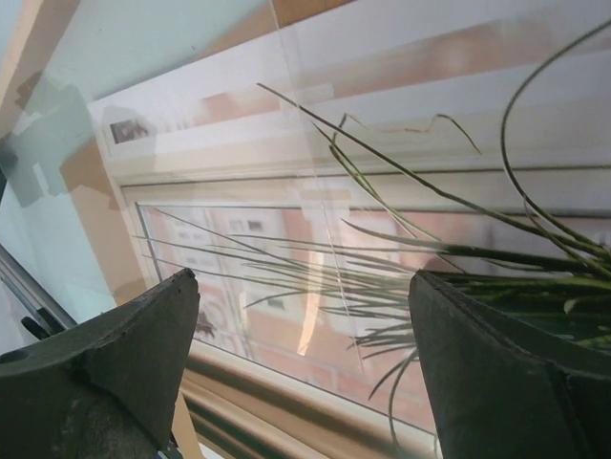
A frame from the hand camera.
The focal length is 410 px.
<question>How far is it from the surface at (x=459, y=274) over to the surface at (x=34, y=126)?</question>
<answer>Somewhere around 0.379 meters.</answer>
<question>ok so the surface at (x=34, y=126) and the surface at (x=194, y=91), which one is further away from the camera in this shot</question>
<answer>I think the surface at (x=34, y=126).</answer>
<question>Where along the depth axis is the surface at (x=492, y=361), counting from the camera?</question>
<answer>0.084 meters, roughly.</answer>
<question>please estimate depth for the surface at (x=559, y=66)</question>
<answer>0.101 meters.</answer>
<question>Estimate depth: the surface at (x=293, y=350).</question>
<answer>About 0.216 meters from the camera.</answer>
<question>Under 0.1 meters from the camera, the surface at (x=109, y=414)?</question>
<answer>Yes</answer>
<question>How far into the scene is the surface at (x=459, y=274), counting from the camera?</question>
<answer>It's 0.138 meters away.</answer>
